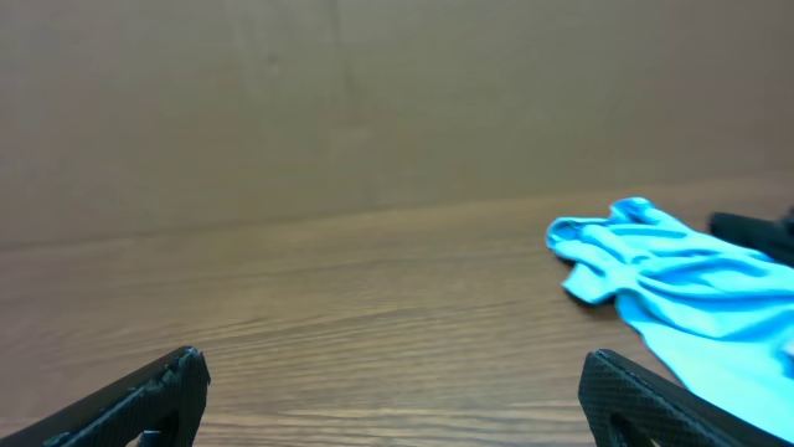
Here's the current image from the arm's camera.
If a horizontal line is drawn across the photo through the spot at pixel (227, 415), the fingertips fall above it.
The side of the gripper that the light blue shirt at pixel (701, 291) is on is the right.
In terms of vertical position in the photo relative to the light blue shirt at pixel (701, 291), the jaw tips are further down.
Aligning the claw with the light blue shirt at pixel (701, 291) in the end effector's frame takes 25 centimeters right and 12 centimeters down.
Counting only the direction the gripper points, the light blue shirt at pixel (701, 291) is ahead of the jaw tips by 20 centimeters.
